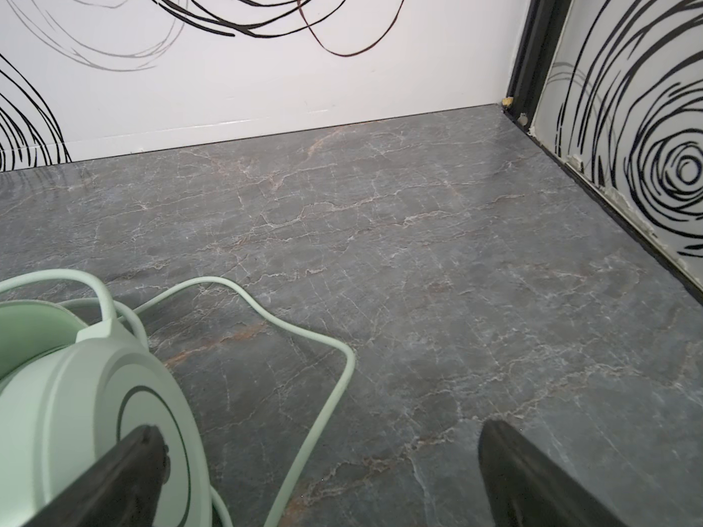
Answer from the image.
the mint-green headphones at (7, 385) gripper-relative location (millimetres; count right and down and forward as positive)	[-98, -3, +16]
